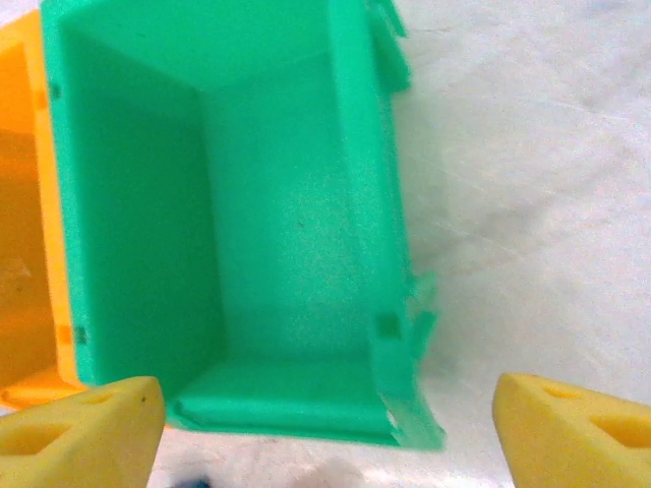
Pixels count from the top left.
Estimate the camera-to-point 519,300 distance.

6.2 inches

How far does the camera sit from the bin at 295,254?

7.6 inches

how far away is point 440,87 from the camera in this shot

6.6 inches

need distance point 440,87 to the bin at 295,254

3.9 inches

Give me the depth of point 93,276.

5.7 inches

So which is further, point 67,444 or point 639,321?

point 639,321

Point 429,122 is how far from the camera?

6.7 inches

